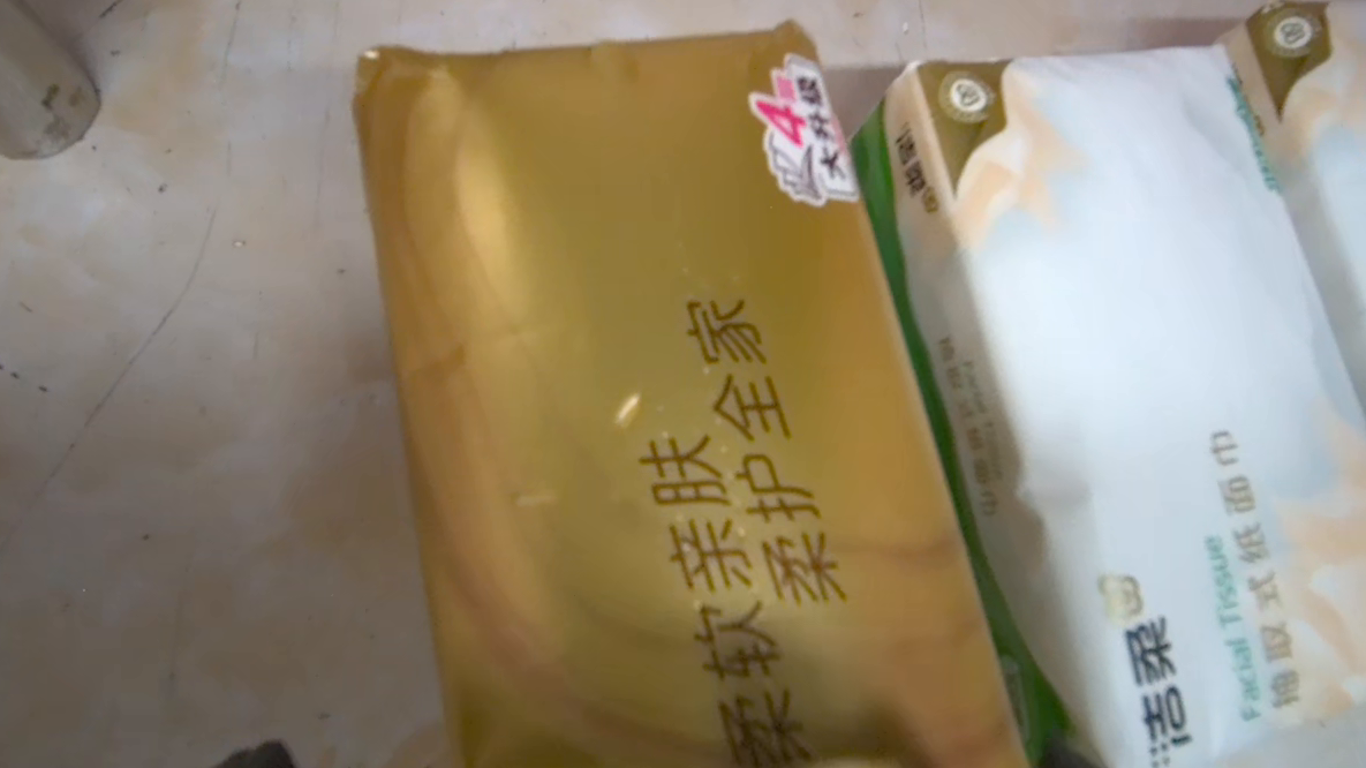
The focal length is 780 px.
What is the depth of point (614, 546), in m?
0.102
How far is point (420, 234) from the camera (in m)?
0.111
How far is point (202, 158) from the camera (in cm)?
17.7
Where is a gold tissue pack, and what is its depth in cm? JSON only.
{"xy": [733, 727], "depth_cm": 9.8}
